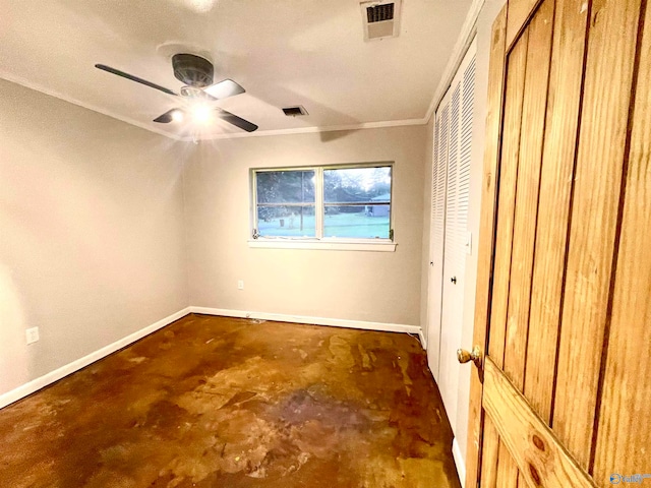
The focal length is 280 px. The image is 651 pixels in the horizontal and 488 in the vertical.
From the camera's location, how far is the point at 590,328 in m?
0.43

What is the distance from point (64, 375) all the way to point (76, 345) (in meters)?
0.25

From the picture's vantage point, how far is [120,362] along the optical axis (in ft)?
8.70

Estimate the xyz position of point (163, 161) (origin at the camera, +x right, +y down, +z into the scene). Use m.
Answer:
(-2.00, -1.02, 3.40)

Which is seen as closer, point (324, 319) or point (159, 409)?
point (159, 409)

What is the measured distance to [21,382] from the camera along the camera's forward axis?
7.05 feet

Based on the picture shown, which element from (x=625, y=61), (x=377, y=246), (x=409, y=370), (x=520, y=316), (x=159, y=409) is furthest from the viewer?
(x=377, y=246)

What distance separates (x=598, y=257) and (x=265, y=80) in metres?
2.32

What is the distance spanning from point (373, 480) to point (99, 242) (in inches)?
120

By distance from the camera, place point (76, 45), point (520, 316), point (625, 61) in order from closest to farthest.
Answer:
point (625, 61) → point (520, 316) → point (76, 45)

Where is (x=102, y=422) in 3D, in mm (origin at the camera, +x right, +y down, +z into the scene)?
(-1522, 1217, 1881)

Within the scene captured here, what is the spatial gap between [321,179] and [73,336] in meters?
2.92

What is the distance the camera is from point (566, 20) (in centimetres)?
49

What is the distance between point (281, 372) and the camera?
8.11 feet

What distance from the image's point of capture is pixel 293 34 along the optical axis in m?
1.59

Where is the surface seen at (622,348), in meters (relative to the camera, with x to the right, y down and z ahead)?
(0.40, 0.14, 0.37)

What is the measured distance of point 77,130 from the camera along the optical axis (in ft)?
8.14

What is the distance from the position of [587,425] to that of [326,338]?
9.41 feet

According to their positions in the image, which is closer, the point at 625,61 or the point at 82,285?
the point at 625,61

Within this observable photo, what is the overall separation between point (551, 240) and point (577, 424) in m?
0.31

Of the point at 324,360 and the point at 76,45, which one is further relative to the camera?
the point at 324,360

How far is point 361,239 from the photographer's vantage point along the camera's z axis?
3361mm

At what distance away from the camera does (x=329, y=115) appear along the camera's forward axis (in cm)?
287
